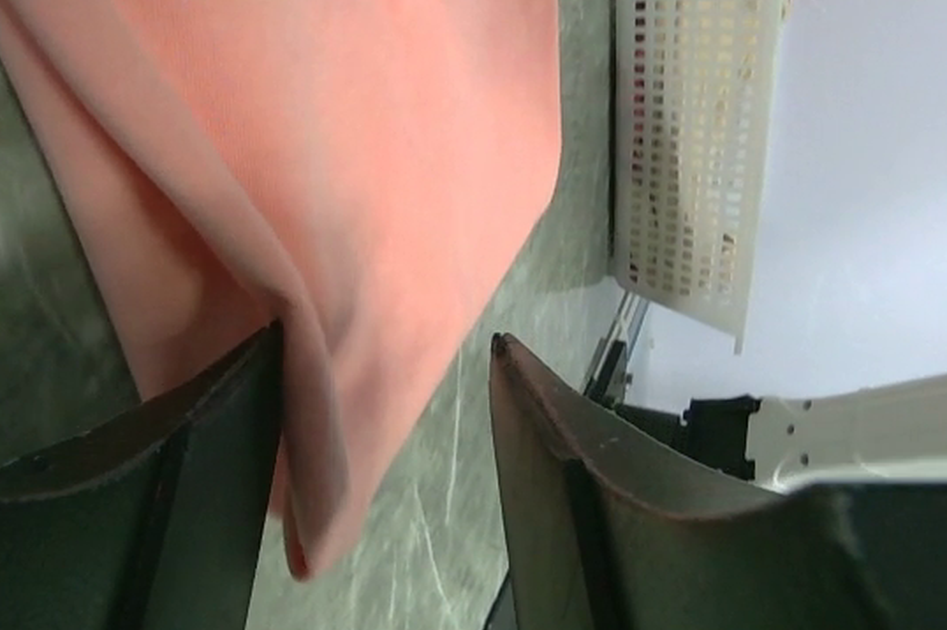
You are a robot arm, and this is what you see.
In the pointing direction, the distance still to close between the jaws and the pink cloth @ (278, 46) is 48 mm.
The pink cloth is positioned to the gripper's left.
